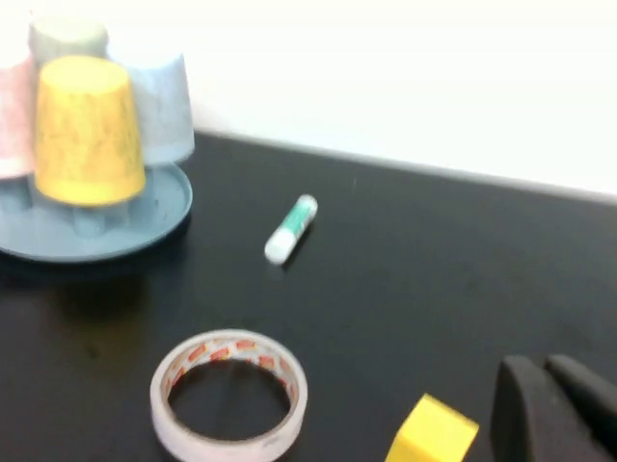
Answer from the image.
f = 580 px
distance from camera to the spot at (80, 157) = 39.1cm
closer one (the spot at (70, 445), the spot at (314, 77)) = the spot at (70, 445)
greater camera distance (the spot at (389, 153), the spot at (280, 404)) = the spot at (389, 153)
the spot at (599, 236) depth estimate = 58.3cm
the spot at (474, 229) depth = 56.0cm
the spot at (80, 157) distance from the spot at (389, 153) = 36.3cm
